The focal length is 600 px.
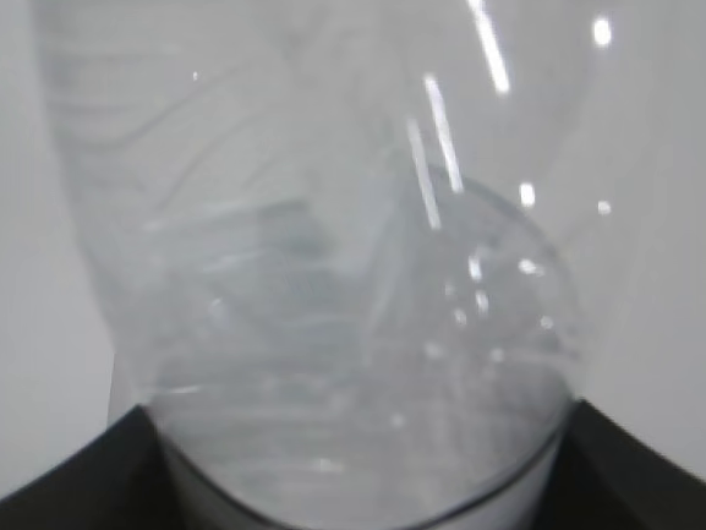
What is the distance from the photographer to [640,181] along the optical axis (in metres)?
0.33

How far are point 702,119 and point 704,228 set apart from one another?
0.192 ft

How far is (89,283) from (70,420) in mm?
83

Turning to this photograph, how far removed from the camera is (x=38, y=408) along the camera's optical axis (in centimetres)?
33.7

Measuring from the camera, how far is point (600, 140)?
342 mm

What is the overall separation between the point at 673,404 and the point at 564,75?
191 mm

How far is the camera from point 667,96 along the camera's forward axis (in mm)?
328

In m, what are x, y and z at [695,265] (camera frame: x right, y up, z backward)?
(0.184, 0.000, -0.322)

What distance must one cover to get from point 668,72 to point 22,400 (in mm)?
392

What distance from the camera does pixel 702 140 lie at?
321 millimetres

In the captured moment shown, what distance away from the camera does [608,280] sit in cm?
33.3

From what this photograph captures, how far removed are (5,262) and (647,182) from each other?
352 mm

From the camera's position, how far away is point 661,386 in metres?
0.32

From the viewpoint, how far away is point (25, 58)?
1.180 feet

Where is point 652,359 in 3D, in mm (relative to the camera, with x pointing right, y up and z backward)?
(161, -51, -323)

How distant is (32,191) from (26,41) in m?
0.09

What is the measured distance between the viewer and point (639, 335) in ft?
1.08

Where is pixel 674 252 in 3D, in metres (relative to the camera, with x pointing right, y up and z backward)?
(0.175, 0.007, -0.327)
